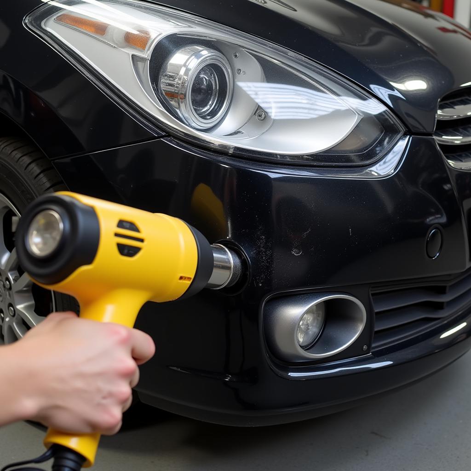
depth from camera for the amber turn signal lens at pixel 83,23
[mm]
Approx. 1179 millimetres

farther from camera: the headlight reflector at pixel 198,85 than the heat gun handle?
Yes

Guess how far the yellow heat gun body is from the lens. [mm]
Approx. 846 millimetres

